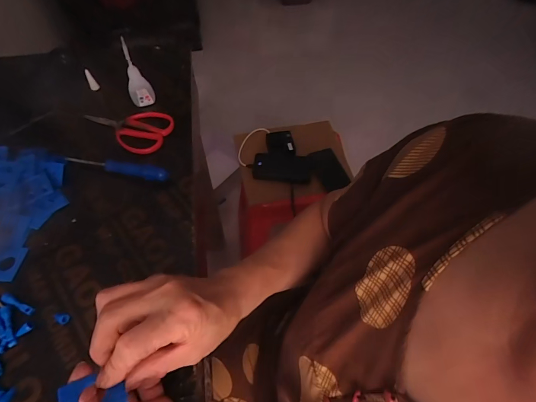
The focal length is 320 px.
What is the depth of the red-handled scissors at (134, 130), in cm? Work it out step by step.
Edges: (87, 119), (169, 115)
Actual span across the view ≈ 12.5 cm
Span in the image = sqrt((169 - 87)^2 + (119 - 115)^2) = 82 px
Distance from the camera = focal length * actual span / span in the image = 320 * 12.5 / 82 = 48.8 cm
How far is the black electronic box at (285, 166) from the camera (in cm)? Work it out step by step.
Edges: (252, 165), (311, 171)
Actual span across the view ≈ 15.7 cm
Span in the image = sqrt((311 - 252)^2 + (171 - 165)^2) = 59 px
Distance from the camera = focal length * actual span / span in the image = 320 * 15.7 / 59 = 85.2 cm
